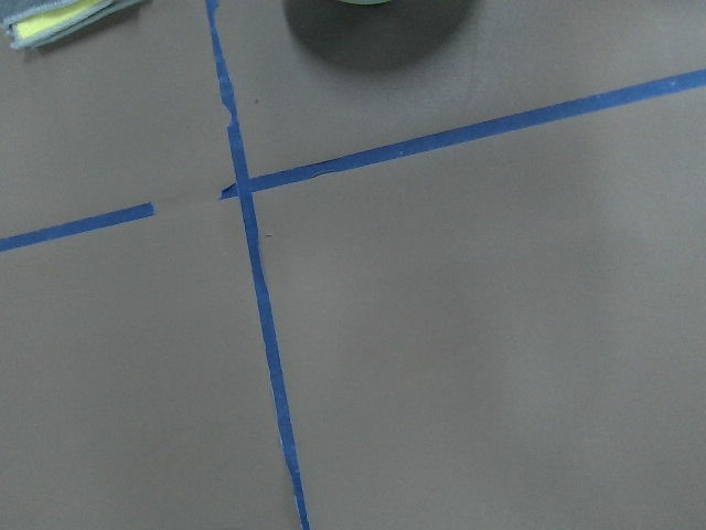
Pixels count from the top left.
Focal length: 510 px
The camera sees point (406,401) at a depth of 34.3 centimetres.
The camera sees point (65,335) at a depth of 39.1 centimetres.
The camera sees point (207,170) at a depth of 36.9 centimetres.
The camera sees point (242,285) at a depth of 36.4 centimetres.
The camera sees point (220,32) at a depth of 36.8 centimetres.
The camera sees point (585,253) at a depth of 32.2 centimetres.
